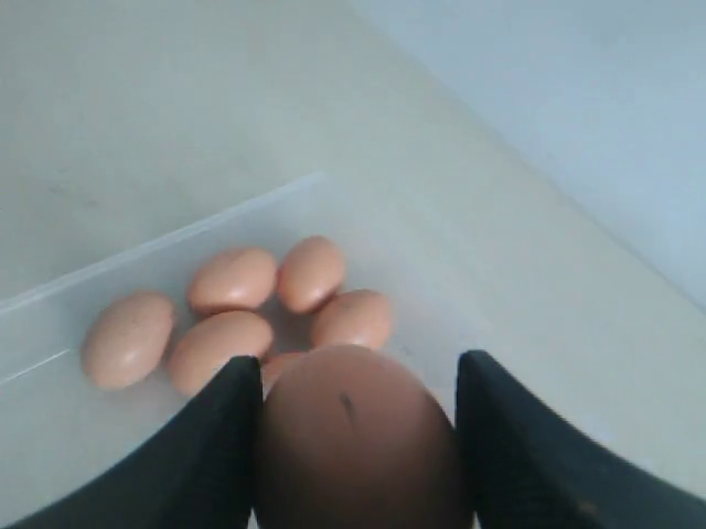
### Answer this for the image: the surface at (504,146) closer to the camera than the surface at (353,406)? Yes or no?
No

### What distance separates the surface at (588,272) from the surface at (504,146)? Roughly is fine.
Roughly 14 cm.

### Which of these two is further from the camera: the surface at (284,309), the surface at (471,77)?
It would be the surface at (471,77).

### The surface at (588,272) is how far from the camera? Roughly is fine.
About 44 cm from the camera.

### Depth estimate for the surface at (663,390), please. Roughly is fine.
Around 38 cm.

### Please determine how far apart the surface at (471,77) and the surface at (353,406) are. Roughly is fine.
Close to 47 cm.

### Say whether the surface at (632,501) is located less than 3 cm from the camera that shot this. Yes or no?
No

### Can you measure the surface at (632,501) to the surface at (663,390)? Roughly is fine.
Roughly 38 cm.

